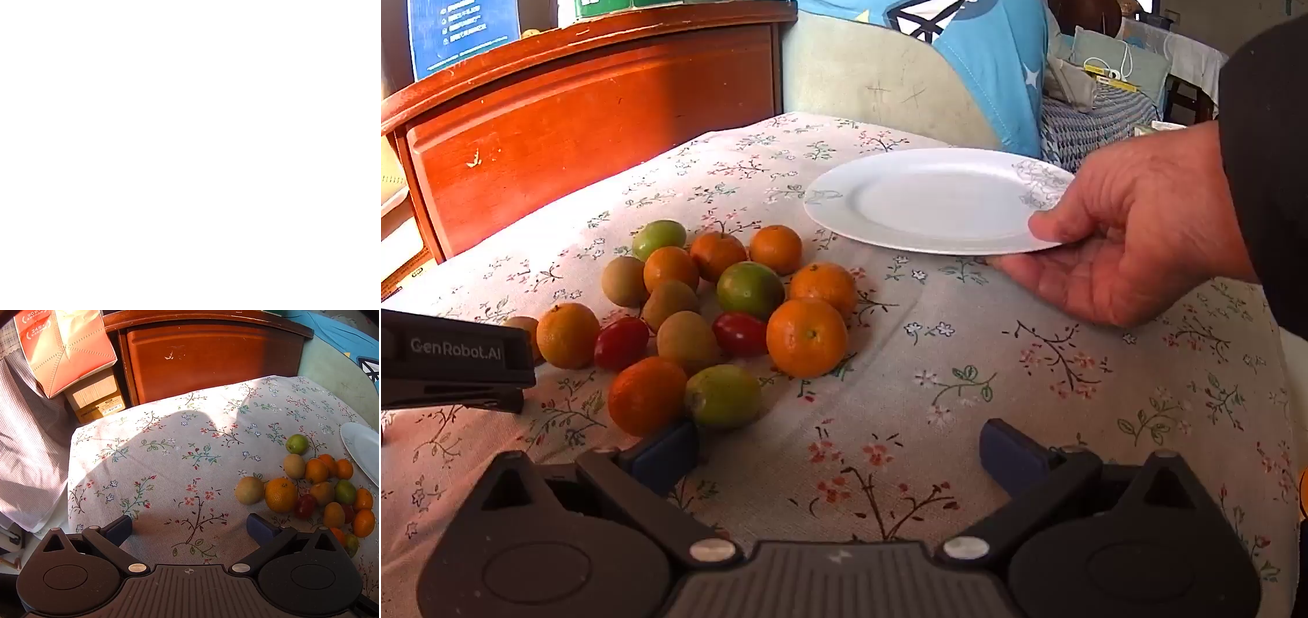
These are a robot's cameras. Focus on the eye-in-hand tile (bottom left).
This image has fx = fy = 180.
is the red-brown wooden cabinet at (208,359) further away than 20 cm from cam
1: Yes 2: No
1

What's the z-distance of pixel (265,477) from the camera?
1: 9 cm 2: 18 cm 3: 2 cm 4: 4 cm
2

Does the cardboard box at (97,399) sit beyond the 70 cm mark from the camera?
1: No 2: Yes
1

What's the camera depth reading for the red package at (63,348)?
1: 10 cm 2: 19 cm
2

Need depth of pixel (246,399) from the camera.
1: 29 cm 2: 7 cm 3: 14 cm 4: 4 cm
1

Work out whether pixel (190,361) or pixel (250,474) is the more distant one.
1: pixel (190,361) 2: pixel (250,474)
1

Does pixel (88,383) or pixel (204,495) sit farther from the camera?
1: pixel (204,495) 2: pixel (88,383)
2

